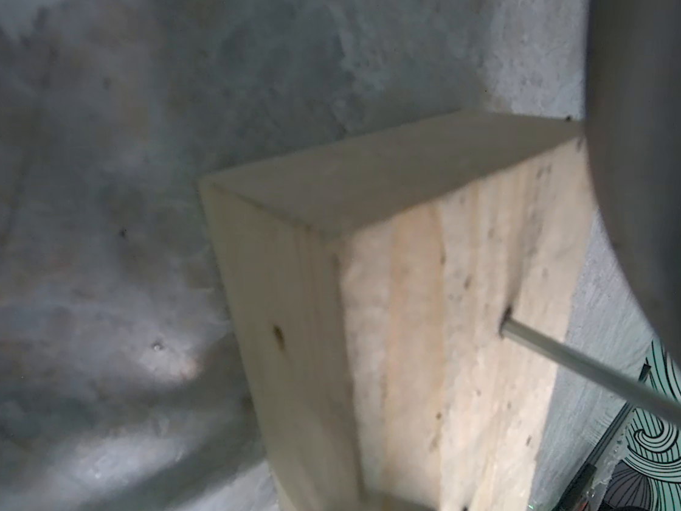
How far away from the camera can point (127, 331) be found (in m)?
0.07

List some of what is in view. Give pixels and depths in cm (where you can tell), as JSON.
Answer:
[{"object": "long nail", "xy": [586, 368]}, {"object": "block", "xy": [428, 322], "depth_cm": 6.4}]

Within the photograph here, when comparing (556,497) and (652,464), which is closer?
(556,497)

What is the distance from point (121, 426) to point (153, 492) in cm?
1.8

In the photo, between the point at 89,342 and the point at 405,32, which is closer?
the point at 89,342

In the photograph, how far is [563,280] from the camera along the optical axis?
9.4 cm

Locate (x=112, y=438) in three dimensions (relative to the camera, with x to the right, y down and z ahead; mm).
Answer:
(-41, 31, 75)

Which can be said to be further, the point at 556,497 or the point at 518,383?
the point at 556,497

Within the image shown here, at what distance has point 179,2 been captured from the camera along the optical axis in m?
0.07

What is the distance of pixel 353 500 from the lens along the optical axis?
0.07 m

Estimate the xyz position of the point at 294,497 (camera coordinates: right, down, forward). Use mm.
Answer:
(-11, 54, 94)

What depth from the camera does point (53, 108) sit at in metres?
0.06

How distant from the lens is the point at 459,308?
2.70 inches

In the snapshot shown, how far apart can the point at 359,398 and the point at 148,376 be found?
42 mm

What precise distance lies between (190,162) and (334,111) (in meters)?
0.03

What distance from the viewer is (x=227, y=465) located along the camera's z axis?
0.305 feet

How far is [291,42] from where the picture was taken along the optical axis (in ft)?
0.26
